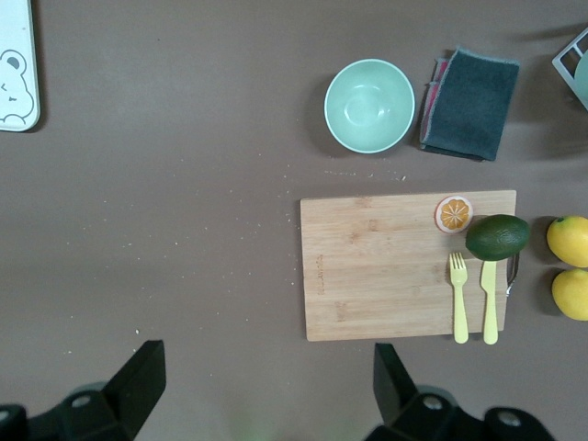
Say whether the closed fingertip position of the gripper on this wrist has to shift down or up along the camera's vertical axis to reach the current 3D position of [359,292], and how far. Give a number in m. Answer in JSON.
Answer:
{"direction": "down", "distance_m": 0.053}

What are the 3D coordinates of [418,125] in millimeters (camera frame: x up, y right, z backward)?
(142, 180, -522)

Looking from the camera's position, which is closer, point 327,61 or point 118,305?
point 327,61

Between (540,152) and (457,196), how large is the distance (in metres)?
0.144

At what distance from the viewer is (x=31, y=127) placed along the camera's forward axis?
522 mm

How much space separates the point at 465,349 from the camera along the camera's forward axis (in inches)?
23.72

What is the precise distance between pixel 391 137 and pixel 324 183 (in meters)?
0.118

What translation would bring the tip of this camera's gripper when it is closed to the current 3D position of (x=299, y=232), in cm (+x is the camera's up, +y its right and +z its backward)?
(4.3, 1.5, -39.4)

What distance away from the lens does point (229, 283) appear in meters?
0.577

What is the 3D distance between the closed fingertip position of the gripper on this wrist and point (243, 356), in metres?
0.481

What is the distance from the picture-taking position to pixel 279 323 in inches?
23.33

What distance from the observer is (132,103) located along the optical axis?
1.690 feet

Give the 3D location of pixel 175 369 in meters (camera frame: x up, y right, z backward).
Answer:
(-0.256, -0.210, -0.613)

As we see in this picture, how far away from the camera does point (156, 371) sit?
14.3 cm

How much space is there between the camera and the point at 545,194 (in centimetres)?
54.4

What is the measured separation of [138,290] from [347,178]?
0.383 m

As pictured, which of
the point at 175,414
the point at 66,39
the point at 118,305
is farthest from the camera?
the point at 175,414

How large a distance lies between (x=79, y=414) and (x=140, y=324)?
0.547 meters

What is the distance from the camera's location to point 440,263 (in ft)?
1.816

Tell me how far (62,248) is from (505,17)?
74.5cm

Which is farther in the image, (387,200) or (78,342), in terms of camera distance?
(78,342)

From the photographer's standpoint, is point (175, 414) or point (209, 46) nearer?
point (209, 46)

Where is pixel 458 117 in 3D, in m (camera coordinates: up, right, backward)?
(0.148, 0.230, -0.499)

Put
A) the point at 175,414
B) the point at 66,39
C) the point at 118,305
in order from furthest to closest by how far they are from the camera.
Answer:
the point at 175,414
the point at 118,305
the point at 66,39

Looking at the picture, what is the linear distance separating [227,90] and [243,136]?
69mm

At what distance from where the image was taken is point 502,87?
19.37 inches

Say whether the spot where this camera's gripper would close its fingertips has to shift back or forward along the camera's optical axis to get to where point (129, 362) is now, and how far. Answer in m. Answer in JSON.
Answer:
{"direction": "back", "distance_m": 0.035}
